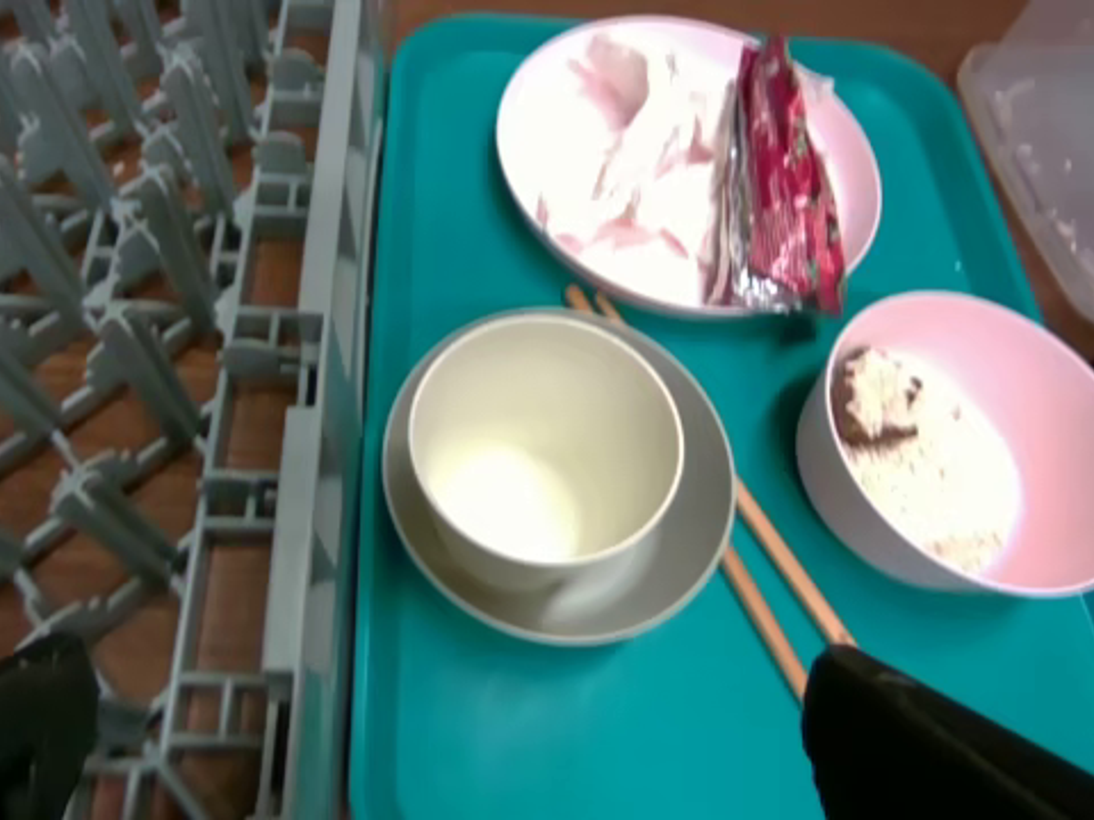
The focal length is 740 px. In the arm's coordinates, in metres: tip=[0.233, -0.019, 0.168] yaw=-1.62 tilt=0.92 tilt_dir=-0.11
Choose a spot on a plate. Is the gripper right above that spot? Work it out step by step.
Plate: pixel (596, 611)
Where the gripper would land: (404, 740)
Gap right in the image ≈ 0.057 m
Gap up in the image ≈ 0.036 m
Image right, in the arm's axes = (cos(yaw), sin(yaw)) = (cos(-1.62), sin(-1.62)) = (-0.049, -0.999)
Image up, in the arm's axes = (-sin(yaw), cos(yaw)) = (0.999, -0.049)
Move = gap right × image right + gap up × image up = 0.057 × (-0.049, -0.999) + 0.036 × (0.999, -0.049) = (0.033, -0.059) m
Target = tip + move = (0.233, -0.019) + (0.033, -0.059) = (0.266, -0.078) m
Length of the move = √(0.033² + (-0.059)²) = 0.068 m
Lined up (within 0.02 m)? 0.068 ≥ 0.02, so no
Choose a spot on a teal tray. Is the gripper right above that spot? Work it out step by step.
Teal tray: pixel (520, 730)
Where the gripper would land: (404, 740)
Gap right in the image ≈ 0.040 m
Gap up in the image ≈ 0.004 m
Image right, in the arm's axes = (cos(yaw), sin(yaw)) = (cos(-1.62), sin(-1.62)) = (-0.049, -0.999)
Image up, in the arm's axes = (-sin(yaw), cos(yaw)) = (0.999, -0.049)
Move = gap right × image right + gap up × image up = 0.040 × (-0.049, -0.999) + 0.004 × (0.999, -0.049) = (0.002, -0.040) m
Target = tip + move = (0.233, -0.019) + (0.002, -0.040) = (0.235, -0.059) m
Length of the move = √(0.002² + (-0.040)²) = 0.040 m
Lined up (within 0.02 m)? 0.040 ≥ 0.02, so no
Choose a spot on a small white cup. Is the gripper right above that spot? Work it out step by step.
Small white cup: pixel (545, 417)
Where the gripper would land: (404, 740)
Gap right in the image ≈ 0.035 m
Gap up in the image ≈ 0.082 m
Image right, in the arm's axes = (cos(yaw), sin(yaw)) = (cos(-1.62), sin(-1.62)) = (-0.049, -0.999)
Image up, in the arm's axes = (-sin(yaw), cos(yaw)) = (0.999, -0.049)
Move = gap right × image right + gap up × image up = 0.035 × (-0.049, -0.999) + 0.082 × (0.999, -0.049) = (0.080, -0.039) m
Target = tip + move = (0.233, -0.019) + (0.080, -0.039) = (0.313, -0.058) m
Length of the move = √(0.080² + (-0.039)²) = 0.089 m
Lined up (within 0.02 m)? 0.089 ≥ 0.02, so no
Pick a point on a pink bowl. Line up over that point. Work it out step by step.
Pink bowl: pixel (1051, 408)
Where the gripper would land: (404, 740)
Gap right in the image ≈ 0.249 m
Gap up in the image ≈ 0.121 m
Image right, in the arm's axes = (cos(yaw), sin(yaw)) = (cos(-1.62), sin(-1.62)) = (-0.049, -0.999)
Image up, in the arm's axes = (-sin(yaw), cos(yaw)) = (0.999, -0.049)
Move = gap right × image right + gap up × image up = 0.249 × (-0.049, -0.999) + 0.121 × (0.999, -0.049) = (0.109, -0.255) m
Target = tip + move = (0.233, -0.019) + (0.109, -0.255) = (0.342, -0.274) m
Length of the move = √(0.109² + (-0.255)²) = 0.277 m
Lined up already (within 0.02 m)? 0.277 ≥ 0.02, so no
